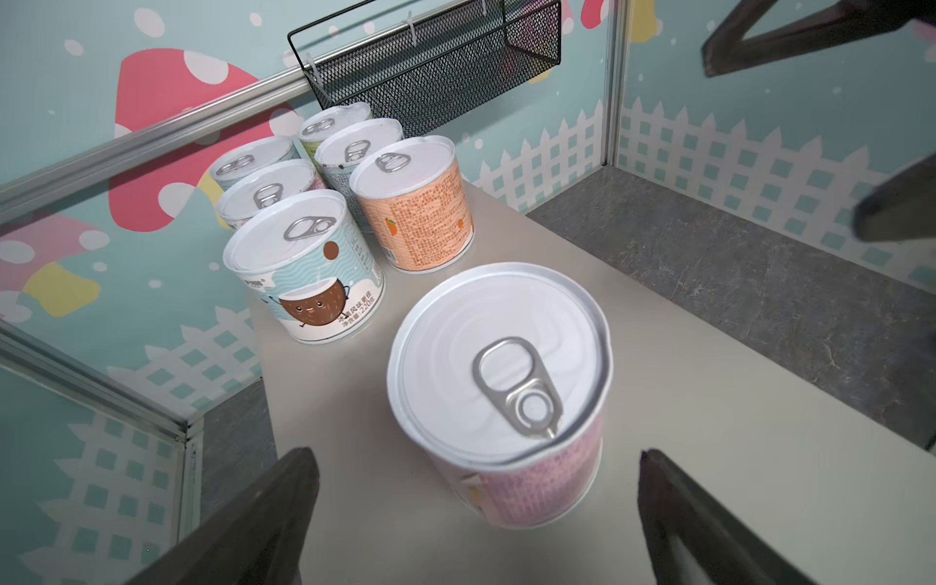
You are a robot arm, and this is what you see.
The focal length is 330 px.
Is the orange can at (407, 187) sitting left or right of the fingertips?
left
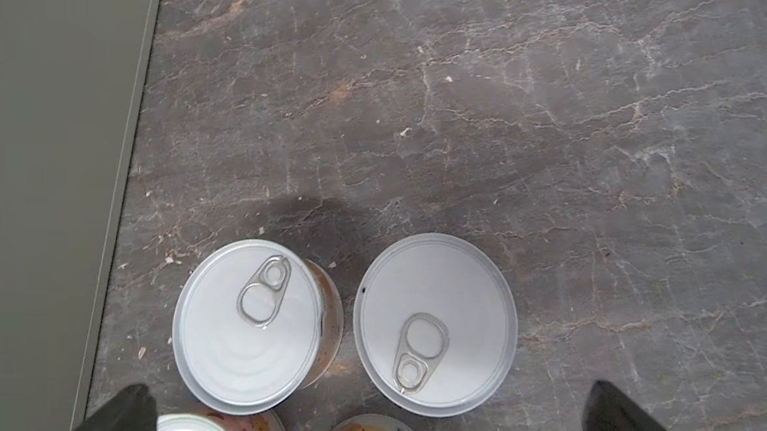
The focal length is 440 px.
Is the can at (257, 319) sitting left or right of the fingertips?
left
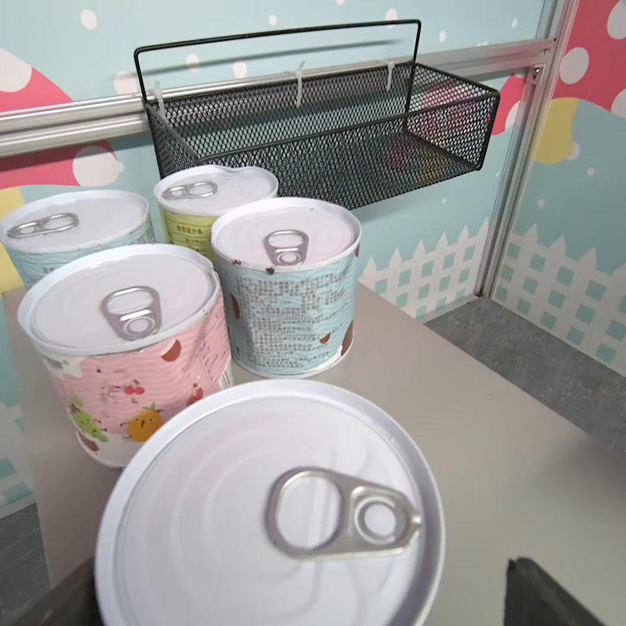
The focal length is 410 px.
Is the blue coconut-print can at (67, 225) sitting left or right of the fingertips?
left
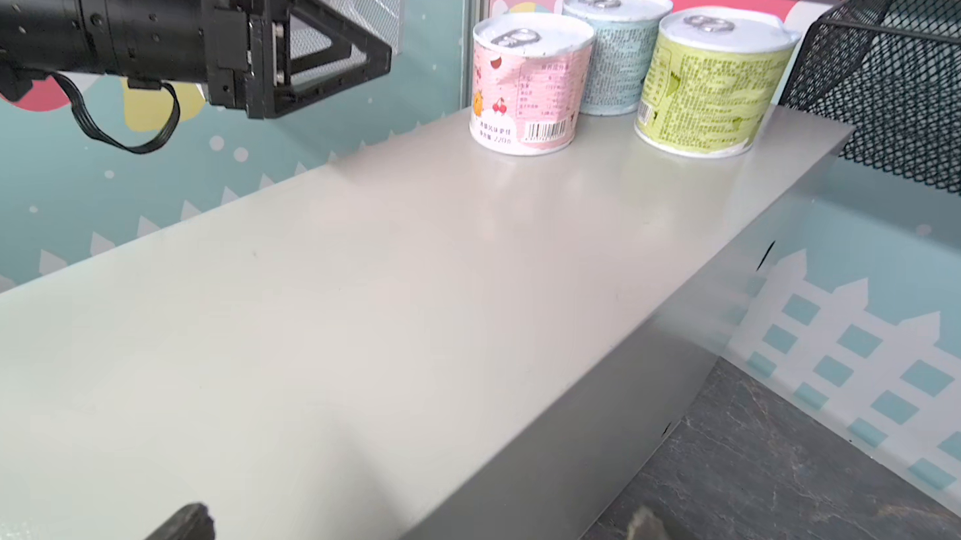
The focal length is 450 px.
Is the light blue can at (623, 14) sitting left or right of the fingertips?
right
